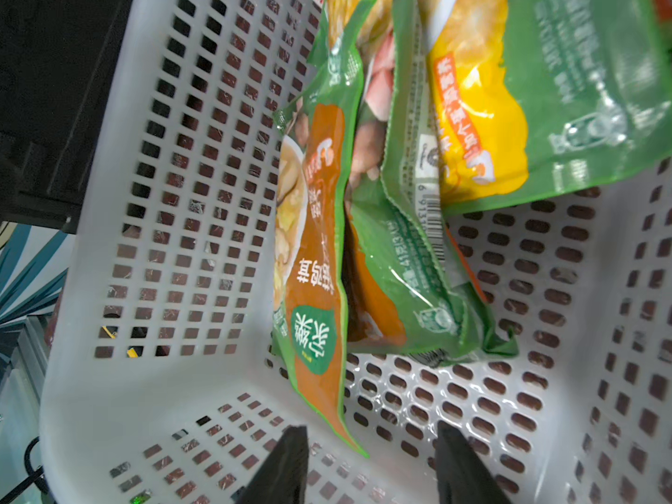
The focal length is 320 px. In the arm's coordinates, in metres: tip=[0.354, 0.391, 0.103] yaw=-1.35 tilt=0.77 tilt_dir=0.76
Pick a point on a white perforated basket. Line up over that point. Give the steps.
White perforated basket: at (646, 432)
Spot straight below the gripper: (439, 392)
Error right in the picture ≈ 0.075 m
Error up in the picture ≈ 0.004 m
Picture right, in the arm's axes = (cos(yaw), sin(yaw)) = (cos(-1.35), sin(-1.35)) = (0.219, -0.976)
Picture up, in the arm's axes = (-sin(yaw), cos(yaw)) = (0.976, 0.219)
Move = error right * picture right + error up * picture up = 0.075 * (0.219, -0.976) + 0.004 * (0.976, 0.219) = (0.020, -0.072) m
Goal = tip + move = (0.354, 0.391) + (0.020, -0.072) = (0.374, 0.319) m
Distance to move = sqrt(0.020^2 + (-0.072)^2) = 0.075 m
Already lined up (within 0.02 m)? 0.075 >= 0.02, so no
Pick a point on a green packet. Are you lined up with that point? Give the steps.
Green packet: at (316, 122)
Spot straight below the gripper: (439, 392)
Error right in the picture ≈ -0.024 m
Error up in the picture ≈ 0.105 m
Picture right, in the arm's axes = (cos(yaw), sin(yaw)) = (cos(-1.35), sin(-1.35)) = (0.219, -0.976)
Picture up, in the arm's axes = (-sin(yaw), cos(yaw)) = (0.976, 0.219)
Move = error right * picture right + error up * picture up = -0.024 * (0.219, -0.976) + 0.105 * (0.976, 0.219) = (0.097, 0.046) m
Goal = tip + move = (0.354, 0.391) + (0.097, 0.046) = (0.451, 0.437) m
Distance to move = sqrt(0.097^2 + 0.046^2) = 0.107 m
Lined up (within 0.02 m)? 0.107 >= 0.02, so no
